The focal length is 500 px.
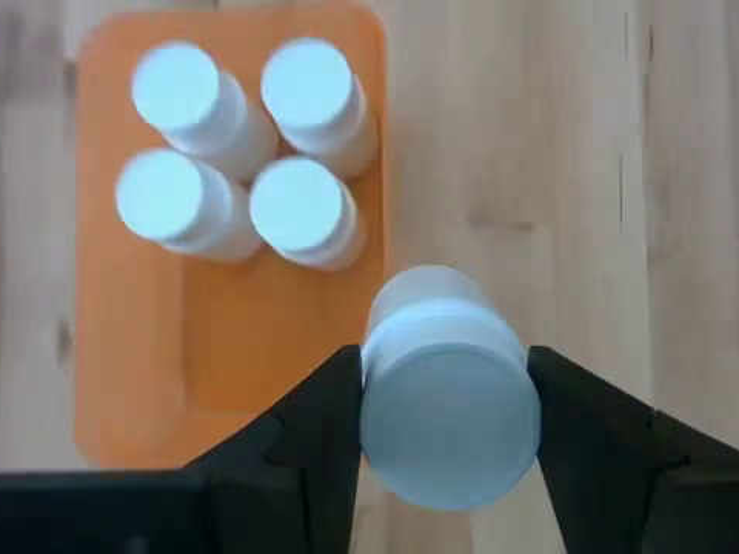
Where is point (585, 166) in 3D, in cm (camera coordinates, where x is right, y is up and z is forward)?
(12.4, 6.3, 27.8)

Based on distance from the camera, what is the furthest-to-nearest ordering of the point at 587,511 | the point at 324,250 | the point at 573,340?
the point at 573,340
the point at 324,250
the point at 587,511

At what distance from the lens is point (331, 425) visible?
75 millimetres

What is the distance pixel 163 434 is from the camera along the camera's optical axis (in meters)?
0.288

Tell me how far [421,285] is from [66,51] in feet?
1.000

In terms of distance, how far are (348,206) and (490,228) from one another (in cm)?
10.4

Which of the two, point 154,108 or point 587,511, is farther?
point 154,108

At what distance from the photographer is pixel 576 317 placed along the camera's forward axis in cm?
27.2

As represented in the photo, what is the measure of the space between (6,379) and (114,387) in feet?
0.212

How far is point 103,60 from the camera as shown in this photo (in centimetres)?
31.0

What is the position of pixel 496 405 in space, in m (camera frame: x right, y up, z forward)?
(0.023, -0.023, 0.089)

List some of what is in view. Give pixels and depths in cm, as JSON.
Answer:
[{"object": "basket", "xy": [259, 354], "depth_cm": 28.6}]

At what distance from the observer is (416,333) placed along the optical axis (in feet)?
0.309

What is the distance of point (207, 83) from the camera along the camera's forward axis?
216 mm

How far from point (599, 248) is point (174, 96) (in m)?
0.228

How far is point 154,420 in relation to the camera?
0.289m

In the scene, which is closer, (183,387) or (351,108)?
(351,108)

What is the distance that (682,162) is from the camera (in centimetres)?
27.4
